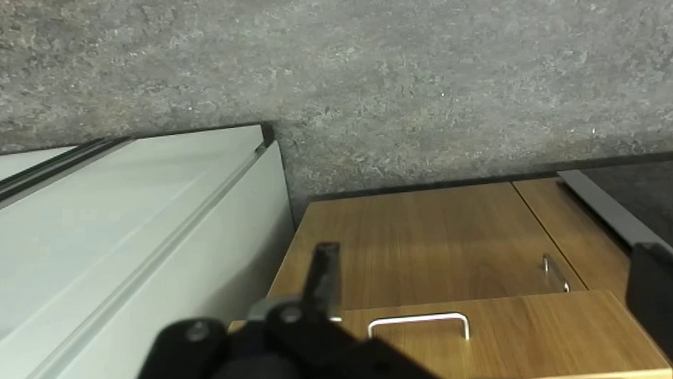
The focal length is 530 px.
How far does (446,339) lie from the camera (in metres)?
0.538

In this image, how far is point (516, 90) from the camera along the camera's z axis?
1213 mm

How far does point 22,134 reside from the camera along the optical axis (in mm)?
1397

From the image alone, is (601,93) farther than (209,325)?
Yes

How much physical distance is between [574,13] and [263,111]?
74.5 centimetres

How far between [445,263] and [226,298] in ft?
1.126

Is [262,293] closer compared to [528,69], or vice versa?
[262,293]

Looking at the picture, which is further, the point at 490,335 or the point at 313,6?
the point at 313,6

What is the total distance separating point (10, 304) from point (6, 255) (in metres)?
0.154

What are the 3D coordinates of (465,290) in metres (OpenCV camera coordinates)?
(0.179, 0.140, 0.729)

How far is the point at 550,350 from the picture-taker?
1.619 ft

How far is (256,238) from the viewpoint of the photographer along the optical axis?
1027 mm

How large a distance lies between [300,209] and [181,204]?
2.087ft

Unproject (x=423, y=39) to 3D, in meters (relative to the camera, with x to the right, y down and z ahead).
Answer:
(0.198, -0.342, 1.206)

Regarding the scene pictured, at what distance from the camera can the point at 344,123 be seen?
1.284 m

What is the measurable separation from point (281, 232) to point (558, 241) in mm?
610

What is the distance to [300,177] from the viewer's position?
1337 mm

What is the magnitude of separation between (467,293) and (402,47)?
684mm

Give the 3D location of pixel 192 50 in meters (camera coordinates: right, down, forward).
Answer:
(-0.334, -0.325, 1.281)

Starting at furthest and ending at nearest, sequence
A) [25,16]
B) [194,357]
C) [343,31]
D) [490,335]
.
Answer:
[25,16] → [343,31] → [490,335] → [194,357]

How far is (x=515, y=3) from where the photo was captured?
116.0cm

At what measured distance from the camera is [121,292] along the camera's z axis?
57.7 centimetres

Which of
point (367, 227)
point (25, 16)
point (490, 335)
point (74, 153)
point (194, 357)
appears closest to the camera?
point (194, 357)
